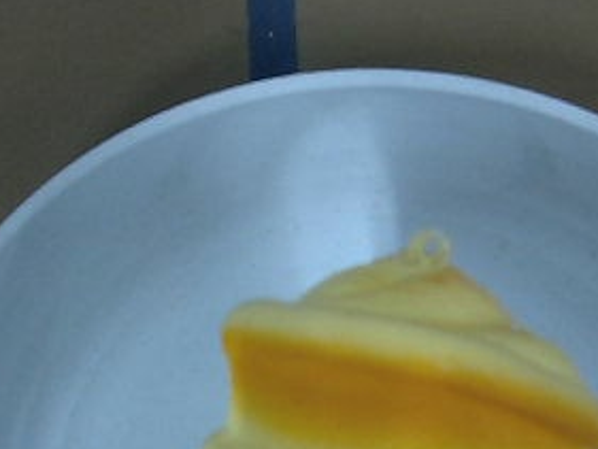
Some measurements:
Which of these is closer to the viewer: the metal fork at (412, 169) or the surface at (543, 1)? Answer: not in frame
Where in the image can you see the bread? Answer: (401, 445)
